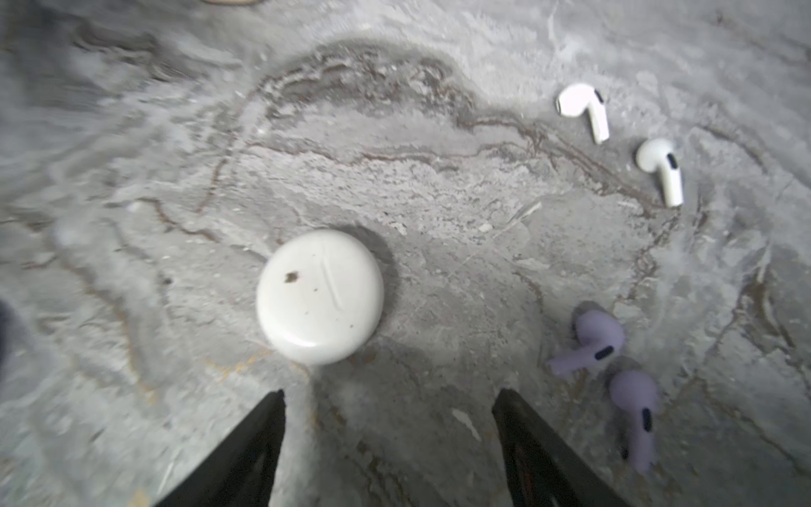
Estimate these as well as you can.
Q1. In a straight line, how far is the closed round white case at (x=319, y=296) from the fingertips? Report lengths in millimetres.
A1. 43 mm.

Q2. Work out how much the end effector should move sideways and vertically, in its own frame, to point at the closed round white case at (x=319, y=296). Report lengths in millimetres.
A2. 25 mm to the left, 24 mm up.

